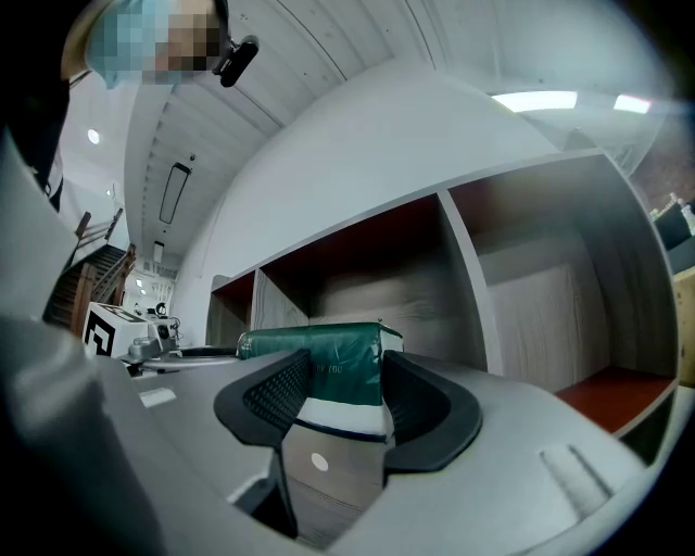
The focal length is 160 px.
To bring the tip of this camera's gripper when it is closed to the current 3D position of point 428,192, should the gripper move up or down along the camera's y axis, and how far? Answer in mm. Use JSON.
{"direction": "up", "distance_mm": 136}

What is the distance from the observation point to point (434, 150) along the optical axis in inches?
11.99

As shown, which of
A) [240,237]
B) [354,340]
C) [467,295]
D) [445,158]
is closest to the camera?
[354,340]

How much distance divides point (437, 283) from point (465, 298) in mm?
93

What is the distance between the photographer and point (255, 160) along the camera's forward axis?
1192mm

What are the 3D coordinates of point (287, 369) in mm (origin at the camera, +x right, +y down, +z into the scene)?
(-31, 49, 73)

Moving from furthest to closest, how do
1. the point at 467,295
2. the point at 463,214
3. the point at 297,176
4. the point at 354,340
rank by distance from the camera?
the point at 297,176, the point at 463,214, the point at 467,295, the point at 354,340

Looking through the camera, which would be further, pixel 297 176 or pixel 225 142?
pixel 225 142

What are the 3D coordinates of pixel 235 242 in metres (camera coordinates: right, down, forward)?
(-0.607, -0.162, 0.772)

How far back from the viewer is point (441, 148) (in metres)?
0.30

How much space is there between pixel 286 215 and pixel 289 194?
106 millimetres

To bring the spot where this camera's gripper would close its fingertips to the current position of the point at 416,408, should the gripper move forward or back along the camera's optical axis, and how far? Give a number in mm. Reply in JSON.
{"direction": "back", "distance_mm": 46}

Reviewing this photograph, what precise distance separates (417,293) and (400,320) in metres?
0.05

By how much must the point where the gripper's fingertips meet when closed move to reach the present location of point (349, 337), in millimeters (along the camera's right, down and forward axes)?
(8, -13, -9)

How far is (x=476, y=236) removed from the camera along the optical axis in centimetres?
22.4

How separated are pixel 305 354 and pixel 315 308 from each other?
268 mm

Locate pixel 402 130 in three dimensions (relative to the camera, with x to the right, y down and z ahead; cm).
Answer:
(15.8, -41.4, 37.6)

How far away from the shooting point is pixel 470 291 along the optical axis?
0.12m

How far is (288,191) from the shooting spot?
0.60m

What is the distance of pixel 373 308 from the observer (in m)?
0.29

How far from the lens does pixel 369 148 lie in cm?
42.1

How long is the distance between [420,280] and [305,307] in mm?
247

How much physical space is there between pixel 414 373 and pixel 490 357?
7.7 centimetres

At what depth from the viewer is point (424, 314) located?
0.788 feet

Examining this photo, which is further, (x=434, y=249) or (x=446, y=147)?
(x=446, y=147)

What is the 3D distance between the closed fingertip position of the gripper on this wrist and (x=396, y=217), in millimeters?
156

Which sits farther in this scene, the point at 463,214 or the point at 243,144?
the point at 243,144
